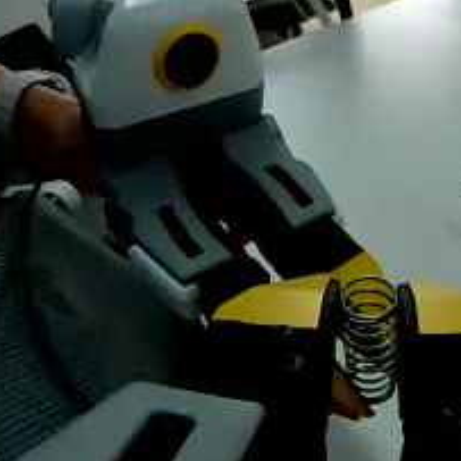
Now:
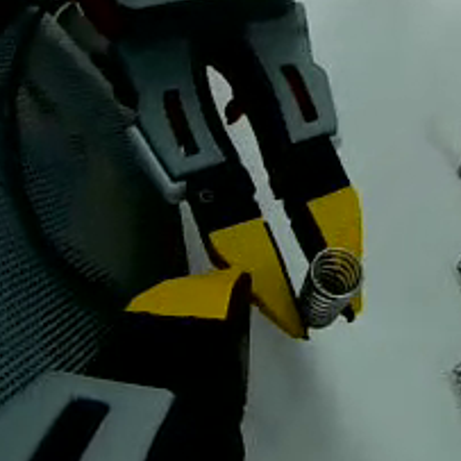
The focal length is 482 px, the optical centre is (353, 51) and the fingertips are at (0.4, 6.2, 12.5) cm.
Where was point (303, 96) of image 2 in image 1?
[293, 187]
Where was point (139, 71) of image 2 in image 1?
[128, 193]
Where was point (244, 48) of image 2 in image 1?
[225, 160]
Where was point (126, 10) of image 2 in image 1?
[106, 133]
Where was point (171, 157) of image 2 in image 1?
[176, 262]
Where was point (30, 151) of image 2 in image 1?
[53, 324]
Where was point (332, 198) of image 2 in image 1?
[349, 266]
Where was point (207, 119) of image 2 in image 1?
[205, 224]
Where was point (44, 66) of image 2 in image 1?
[46, 243]
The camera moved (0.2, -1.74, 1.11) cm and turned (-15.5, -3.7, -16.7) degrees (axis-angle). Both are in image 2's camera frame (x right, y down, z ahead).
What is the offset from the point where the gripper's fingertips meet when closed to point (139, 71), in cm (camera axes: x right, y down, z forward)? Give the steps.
Match in image 1: (128, 193)
Lens distortion: too large to triangulate
Depth by eye ≈ 16.8 cm
Right of the camera ≈ -8.0 cm
Down from the camera ≈ 0.8 cm
Offset = (right, down, depth) - fingertips = (-8.0, 0.8, 16.8) - (0.4, 6.2, 12.5) = (-8.4, -5.4, 4.3) cm
Between the fingers? no
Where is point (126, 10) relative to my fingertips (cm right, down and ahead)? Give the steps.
Match in image 1: (106, 133)
Lens distortion: too large to triangulate
Depth by eye ≈ 16.5 cm
Right of the camera ≈ -8.5 cm
Down from the camera ≈ -1.5 cm
Offset = (right, down, depth) - fingertips = (-8.5, -1.5, 16.5) - (0.4, 6.2, 12.5) = (-8.9, -7.7, 4.0) cm
Between the fingers? no
